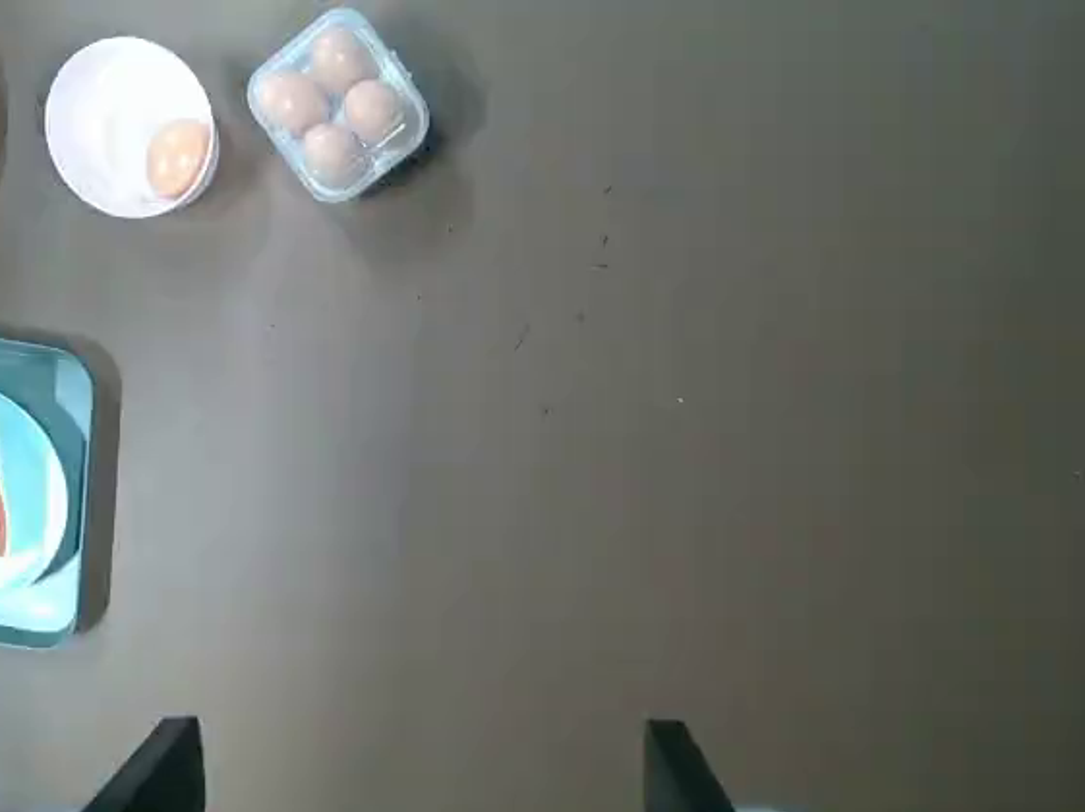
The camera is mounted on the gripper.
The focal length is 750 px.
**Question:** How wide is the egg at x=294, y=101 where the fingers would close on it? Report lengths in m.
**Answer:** 0.040

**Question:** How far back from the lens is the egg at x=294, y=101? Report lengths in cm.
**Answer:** 50.0

